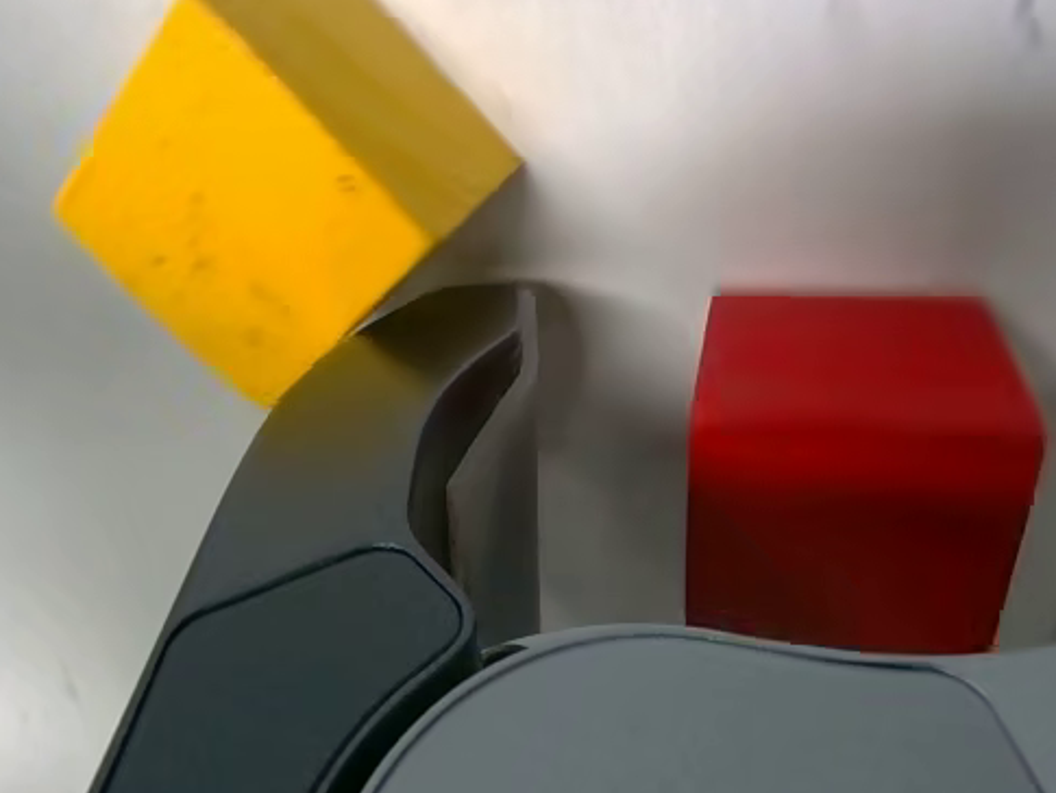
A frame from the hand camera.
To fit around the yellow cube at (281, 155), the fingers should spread 54 mm.
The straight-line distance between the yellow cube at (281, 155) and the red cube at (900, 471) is 82 mm.
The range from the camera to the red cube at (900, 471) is 96 mm.
